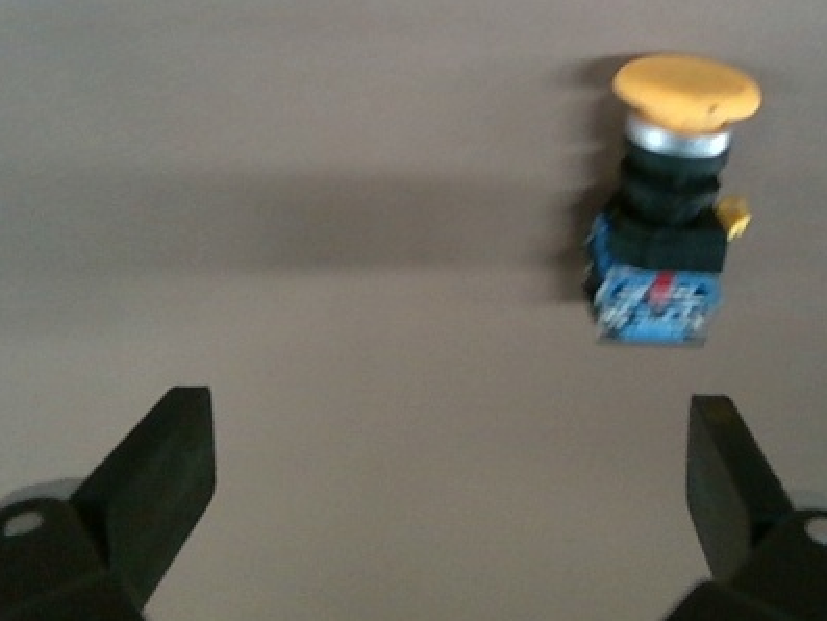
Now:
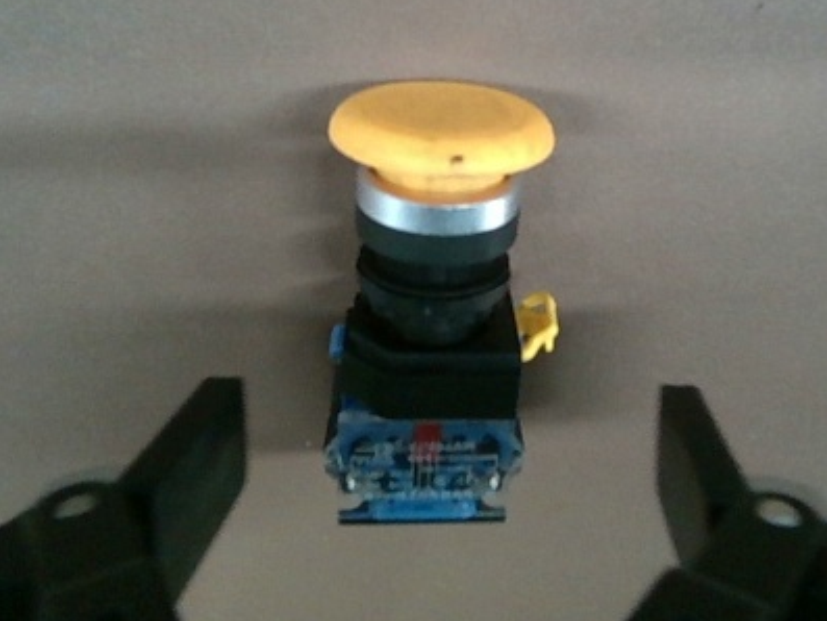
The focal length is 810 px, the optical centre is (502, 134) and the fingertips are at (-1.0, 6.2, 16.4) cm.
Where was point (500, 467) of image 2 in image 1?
[707, 306]
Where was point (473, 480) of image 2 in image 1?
[690, 313]
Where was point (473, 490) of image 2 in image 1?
[689, 320]
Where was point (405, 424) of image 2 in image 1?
[652, 272]
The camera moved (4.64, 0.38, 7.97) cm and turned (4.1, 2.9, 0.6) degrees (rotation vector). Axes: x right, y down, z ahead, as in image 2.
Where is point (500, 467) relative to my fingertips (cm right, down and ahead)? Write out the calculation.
In image 1: (707, 306)
Lens distortion: small
Without the rotation = (707, 306) rotated by (-4.1, -2.9, -0.6) degrees = (669, 363)
Parallax in x = 669 - 500 = 169 px
Pixels from centre = 669 - 502 = 167 px
Depth = (focal length * move right - pixels from centre * move ahead) / parallax = (810 * 4.64 - 167 * 7.97) / 169 = (3758.4 - 1330.99) / 169 = 2427.41 / 169 = 14.4 cm
Right of the camera = (x - centre x) * depth / focal length = (500 - 502) * 14.4 / 810 = 0.0 cm
Down from the camera = (y - centre y) * depth / focal length = (467 - 134) * 14.4 / 810 = 5.9 cm
Offset = (right, down, depth) - fingertips = (0.0, 5.9, 14.4) - (-1.0, 6.2, 16.4) = (1.0, -0.3, -2.0) cm
Would closing now pinch that exact spot? yes
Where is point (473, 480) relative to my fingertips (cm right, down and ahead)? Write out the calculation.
In image 1: (690, 313)
Lens distortion: small
Without the rotation = (690, 313) rotated by (-4.1, -2.9, -0.6) degrees = (652, 371)
Parallax in x = 652 - 473 = 179 px
Pixels from centre = 652 - 502 = 150 px
Depth = (focal length * move right - pixels from centre * move ahead) / parallax = (810 * 4.64 - 150 * 7.97) / 179 = (3758.4 - 1195.5) / 179 = 2562.9 / 179 = 14.3 cm
Right of the camera = (x - centre x) * depth / focal length = (473 - 502) * 14.3 / 810 = -0.5 cm
Down from the camera = (y - centre y) * depth / focal length = (480 - 134) * 14.3 / 810 = 6.1 cm
Offset = (right, down, depth) - fingertips = (-0.5, 6.1, 14.3) - (-1.0, 6.2, 16.4) = (0.5, -0.1, -2.1) cm
Would closing now pinch that exact spot? yes
